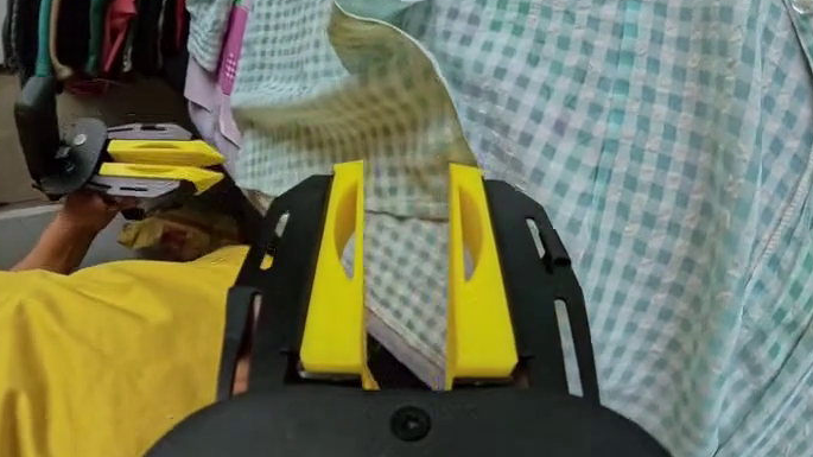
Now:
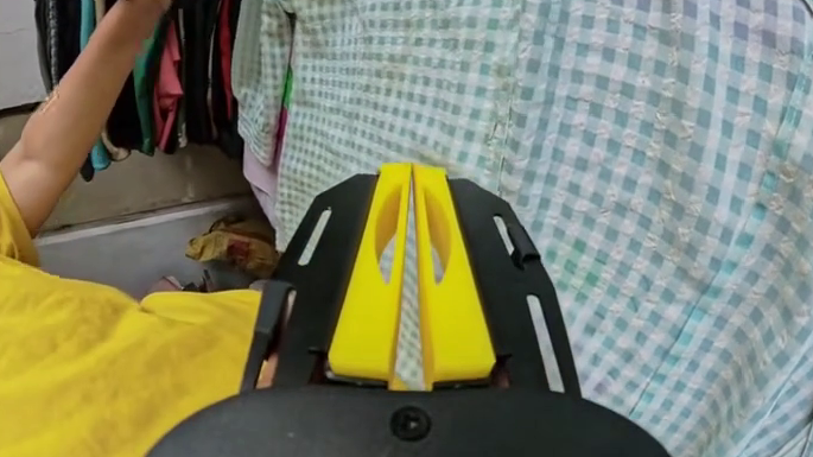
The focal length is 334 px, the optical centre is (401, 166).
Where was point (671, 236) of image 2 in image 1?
out of view
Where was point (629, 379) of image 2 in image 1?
[593, 104]
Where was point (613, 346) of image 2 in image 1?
[564, 68]
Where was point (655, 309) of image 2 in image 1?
[594, 14]
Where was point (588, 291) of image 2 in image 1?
[525, 21]
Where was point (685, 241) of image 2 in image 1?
out of view
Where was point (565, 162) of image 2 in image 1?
out of view
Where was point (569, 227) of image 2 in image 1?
out of view
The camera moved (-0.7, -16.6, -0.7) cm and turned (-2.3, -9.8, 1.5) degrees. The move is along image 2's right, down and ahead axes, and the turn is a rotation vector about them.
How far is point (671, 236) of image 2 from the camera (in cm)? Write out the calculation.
In image 1: out of view, so can't triangulate
Depth ≈ 13.1 cm
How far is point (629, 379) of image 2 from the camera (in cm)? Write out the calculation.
In image 1: (593, 104)
Lens distortion: too large to triangulate
Depth ≈ 14.6 cm
